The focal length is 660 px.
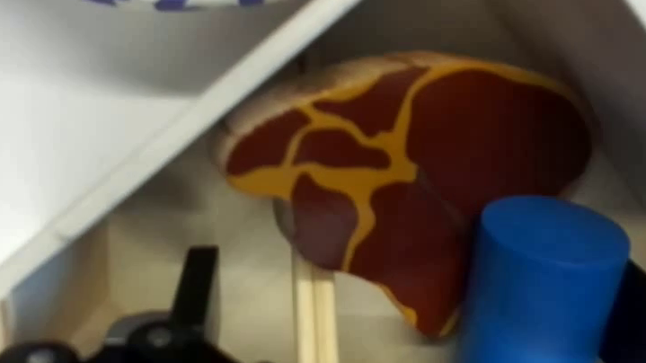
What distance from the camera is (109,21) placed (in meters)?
0.166

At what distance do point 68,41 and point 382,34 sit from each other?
3.17 inches

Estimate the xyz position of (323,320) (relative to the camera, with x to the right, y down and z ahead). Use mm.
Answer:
(0, 36, 168)

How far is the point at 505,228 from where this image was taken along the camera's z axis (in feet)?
0.476

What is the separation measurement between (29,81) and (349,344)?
11.1cm

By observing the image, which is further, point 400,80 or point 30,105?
point 30,105

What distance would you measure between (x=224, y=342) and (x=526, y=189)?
9.0 centimetres

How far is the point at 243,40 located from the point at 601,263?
0.098m

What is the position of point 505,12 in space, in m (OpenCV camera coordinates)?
(0.044, -0.041, 0.164)

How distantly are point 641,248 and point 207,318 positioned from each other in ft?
0.397

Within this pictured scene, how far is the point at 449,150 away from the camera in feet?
0.484

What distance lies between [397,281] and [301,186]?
0.113 feet

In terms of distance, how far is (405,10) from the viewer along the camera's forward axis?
17.0 centimetres

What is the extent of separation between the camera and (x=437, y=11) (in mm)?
171

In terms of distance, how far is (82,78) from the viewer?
168 millimetres

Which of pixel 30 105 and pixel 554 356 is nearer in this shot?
pixel 554 356

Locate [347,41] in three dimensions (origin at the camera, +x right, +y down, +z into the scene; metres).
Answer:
(0.006, -0.036, 0.171)

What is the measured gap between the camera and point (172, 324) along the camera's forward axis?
116mm

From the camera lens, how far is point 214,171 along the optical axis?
0.570ft

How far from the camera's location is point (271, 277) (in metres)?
0.180
